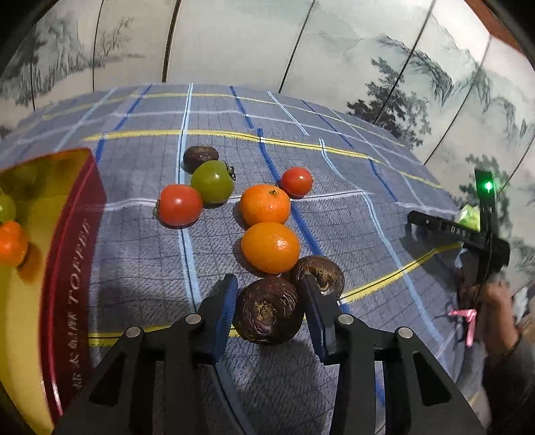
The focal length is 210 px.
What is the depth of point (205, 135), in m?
0.227
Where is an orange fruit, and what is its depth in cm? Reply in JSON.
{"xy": [270, 245], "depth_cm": 13.0}
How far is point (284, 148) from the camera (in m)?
0.274
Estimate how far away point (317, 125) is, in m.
0.391
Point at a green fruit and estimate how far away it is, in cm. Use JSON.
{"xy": [212, 178], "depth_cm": 15.3}
